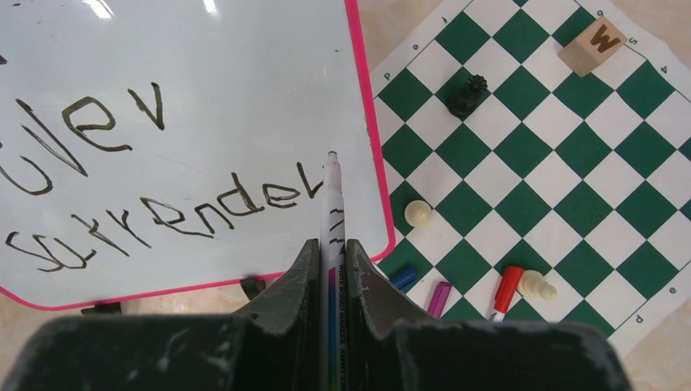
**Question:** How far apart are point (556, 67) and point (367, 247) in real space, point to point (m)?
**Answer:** 0.237

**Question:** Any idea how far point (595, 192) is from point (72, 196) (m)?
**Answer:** 0.416

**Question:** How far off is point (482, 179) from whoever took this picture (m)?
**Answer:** 0.319

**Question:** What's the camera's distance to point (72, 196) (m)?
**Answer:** 0.240

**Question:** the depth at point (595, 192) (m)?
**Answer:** 0.309

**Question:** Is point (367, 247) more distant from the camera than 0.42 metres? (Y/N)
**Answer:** N.

